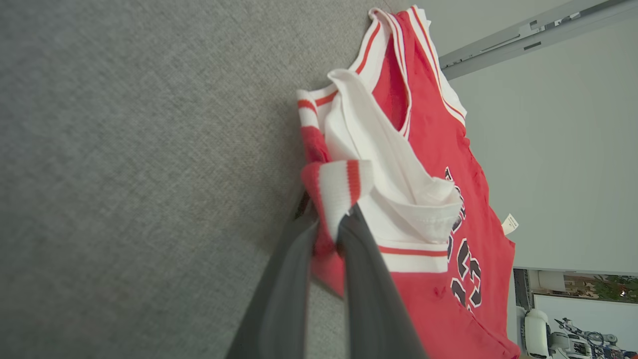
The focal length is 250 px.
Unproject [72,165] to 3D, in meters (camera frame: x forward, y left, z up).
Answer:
(0.066, 0.070, 0.002)

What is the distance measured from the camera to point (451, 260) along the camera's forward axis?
0.719ft

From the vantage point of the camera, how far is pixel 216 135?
0.094 metres

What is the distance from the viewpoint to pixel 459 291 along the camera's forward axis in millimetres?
227

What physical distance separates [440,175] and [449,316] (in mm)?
119

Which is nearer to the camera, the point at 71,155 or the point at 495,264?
the point at 71,155

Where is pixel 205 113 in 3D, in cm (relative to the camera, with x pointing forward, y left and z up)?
(9.2, 4.3, 2.2)

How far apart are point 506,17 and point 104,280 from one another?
79.1 centimetres

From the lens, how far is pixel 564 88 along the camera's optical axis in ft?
1.924

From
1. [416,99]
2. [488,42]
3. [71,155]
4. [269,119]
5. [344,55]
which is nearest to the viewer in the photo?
[71,155]

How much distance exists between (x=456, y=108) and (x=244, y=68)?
0.275 m

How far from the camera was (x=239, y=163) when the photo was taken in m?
0.098

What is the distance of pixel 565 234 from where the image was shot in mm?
860

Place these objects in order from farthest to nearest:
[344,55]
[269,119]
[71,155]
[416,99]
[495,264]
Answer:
1. [495,264]
2. [416,99]
3. [344,55]
4. [269,119]
5. [71,155]

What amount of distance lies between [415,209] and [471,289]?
0.183 metres

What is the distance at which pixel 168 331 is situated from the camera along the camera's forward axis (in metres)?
0.079

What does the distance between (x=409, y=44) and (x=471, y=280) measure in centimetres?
24.4

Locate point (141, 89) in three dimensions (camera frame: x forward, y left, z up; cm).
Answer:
(7.9, 5.9, 2.7)

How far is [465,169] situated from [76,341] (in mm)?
342

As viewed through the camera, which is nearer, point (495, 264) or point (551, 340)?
point (495, 264)

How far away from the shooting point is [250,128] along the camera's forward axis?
0.103 m

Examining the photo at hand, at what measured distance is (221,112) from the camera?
0.095 m

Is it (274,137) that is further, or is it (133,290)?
(274,137)
